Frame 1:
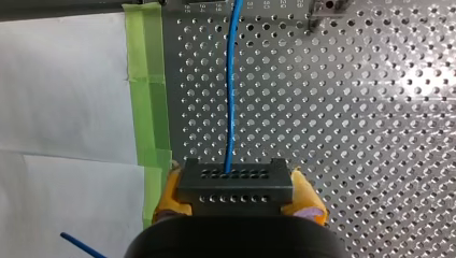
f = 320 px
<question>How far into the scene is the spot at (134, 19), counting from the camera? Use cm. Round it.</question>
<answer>42cm</answer>
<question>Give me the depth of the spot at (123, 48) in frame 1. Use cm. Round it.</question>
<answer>43cm</answer>
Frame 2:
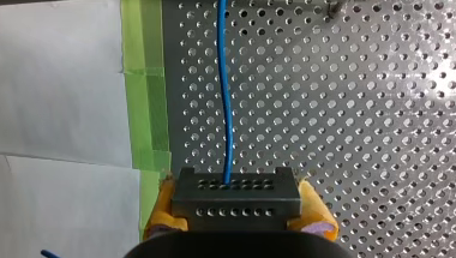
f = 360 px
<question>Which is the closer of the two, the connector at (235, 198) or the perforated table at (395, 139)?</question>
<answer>the connector</answer>
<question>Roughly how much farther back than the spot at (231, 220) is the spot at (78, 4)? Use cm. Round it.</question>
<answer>32cm</answer>
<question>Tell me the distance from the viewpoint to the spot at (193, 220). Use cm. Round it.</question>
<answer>12cm</answer>
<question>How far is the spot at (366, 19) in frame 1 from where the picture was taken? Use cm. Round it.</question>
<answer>38cm</answer>
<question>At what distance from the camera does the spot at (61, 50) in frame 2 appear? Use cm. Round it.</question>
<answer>45cm</answer>
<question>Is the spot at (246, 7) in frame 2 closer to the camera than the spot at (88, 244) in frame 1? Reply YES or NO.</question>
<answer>YES</answer>
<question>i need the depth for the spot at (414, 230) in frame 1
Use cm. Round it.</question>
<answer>42cm</answer>
